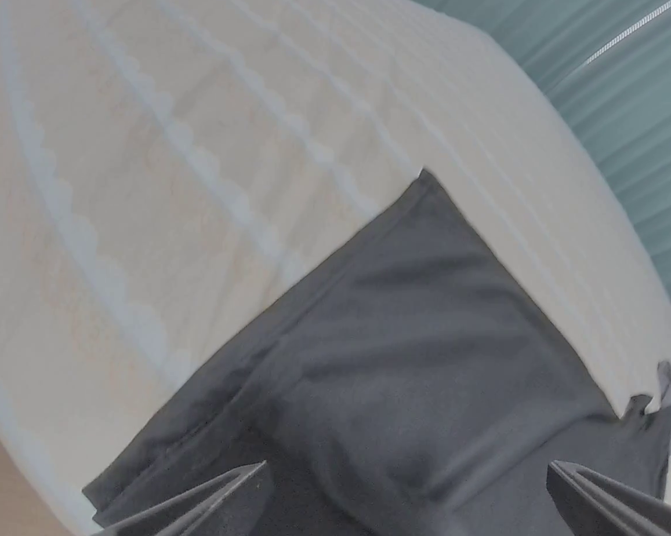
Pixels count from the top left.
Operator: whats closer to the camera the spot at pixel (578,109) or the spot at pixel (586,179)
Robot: the spot at pixel (586,179)
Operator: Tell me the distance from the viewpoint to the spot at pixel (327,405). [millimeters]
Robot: 136 millimetres
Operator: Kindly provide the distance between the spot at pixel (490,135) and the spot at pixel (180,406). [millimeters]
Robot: 461 millimetres
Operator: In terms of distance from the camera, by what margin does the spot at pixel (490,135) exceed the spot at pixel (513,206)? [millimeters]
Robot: 68 millimetres
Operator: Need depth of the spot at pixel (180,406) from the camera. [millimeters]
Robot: 116 millimetres
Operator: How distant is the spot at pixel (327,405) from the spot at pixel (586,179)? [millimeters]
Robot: 897 millimetres
